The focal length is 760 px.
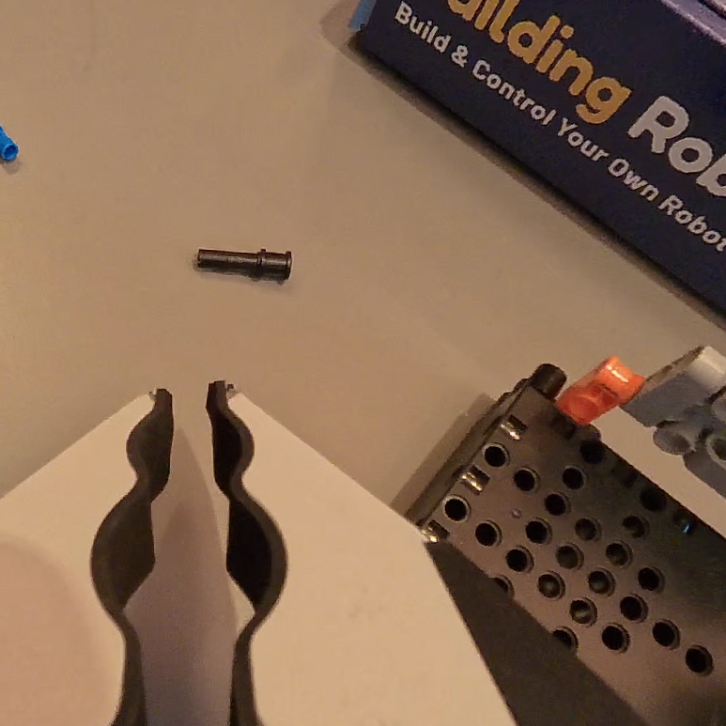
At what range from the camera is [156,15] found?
228 millimetres

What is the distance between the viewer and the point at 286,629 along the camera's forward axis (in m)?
0.078

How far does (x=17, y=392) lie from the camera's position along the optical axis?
16.5 centimetres

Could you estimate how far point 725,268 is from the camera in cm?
23.2

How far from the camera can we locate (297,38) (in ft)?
0.794

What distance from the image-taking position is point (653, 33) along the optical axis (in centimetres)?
20.2

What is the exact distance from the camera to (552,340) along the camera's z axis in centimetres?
22.3

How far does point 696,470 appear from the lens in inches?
6.88

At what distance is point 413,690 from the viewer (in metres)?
0.074
